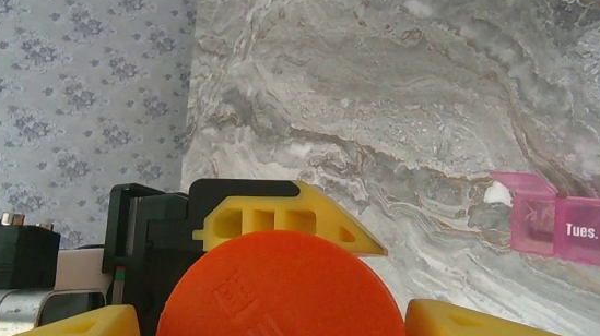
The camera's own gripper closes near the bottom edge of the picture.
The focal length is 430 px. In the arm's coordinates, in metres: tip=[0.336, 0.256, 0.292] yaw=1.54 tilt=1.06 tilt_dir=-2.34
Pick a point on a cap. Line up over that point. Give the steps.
Cap: at (281, 331)
Spot straight below the gripper: (271, 323)
Error right in the picture: about 0.012 m
Error up in the picture: about 0.001 m
Picture right, in the arm's axes = (cos(yaw), sin(yaw)) = (cos(1.54), sin(1.54)) = (0.031, 1.000)
Picture up, in the arm's axes = (-sin(yaw), cos(yaw)) = (-1.000, 0.031)
Move = error right * picture right + error up * picture up = 0.012 * (0.031, 1.000) + 0.001 * (-1.000, 0.031) = (-0.001, 0.012) m
New position = tip + move = (0.336, 0.256) + (-0.001, 0.012) = (0.335, 0.268) m
Length of the move = sqrt((-0.001)^2 + 0.012^2) = 0.012 m
Lined up before the move (within 0.02 m)? 0.012 < 0.02, so yes
